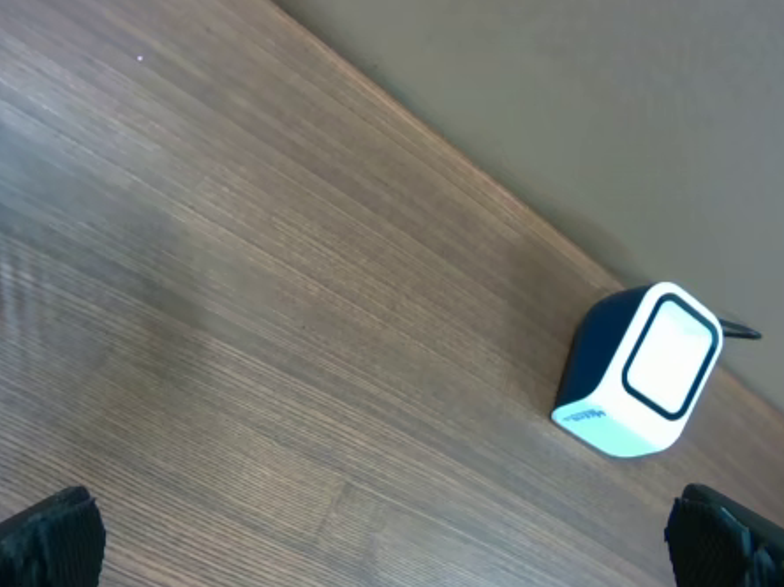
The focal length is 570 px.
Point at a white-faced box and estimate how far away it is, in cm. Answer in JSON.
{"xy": [647, 342], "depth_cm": 42.6}
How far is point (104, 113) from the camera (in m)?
0.361
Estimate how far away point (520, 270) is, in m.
0.490
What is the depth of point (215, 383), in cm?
35.2
